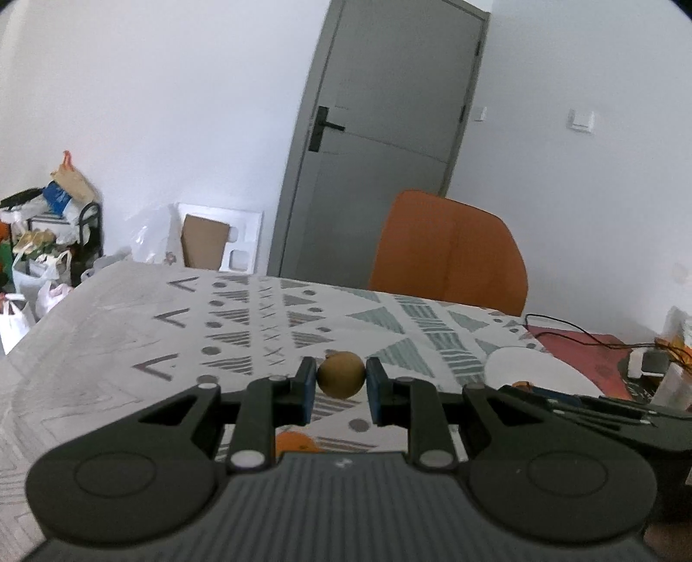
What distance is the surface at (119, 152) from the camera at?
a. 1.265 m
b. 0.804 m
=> a
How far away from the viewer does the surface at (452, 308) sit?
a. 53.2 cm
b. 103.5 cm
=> a
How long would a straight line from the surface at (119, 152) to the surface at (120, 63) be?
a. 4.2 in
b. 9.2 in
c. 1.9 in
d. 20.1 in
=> d
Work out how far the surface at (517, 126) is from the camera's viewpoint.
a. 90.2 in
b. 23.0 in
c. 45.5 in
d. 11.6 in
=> c
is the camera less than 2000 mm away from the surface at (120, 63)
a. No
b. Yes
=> b
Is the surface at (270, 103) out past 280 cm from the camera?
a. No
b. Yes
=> a
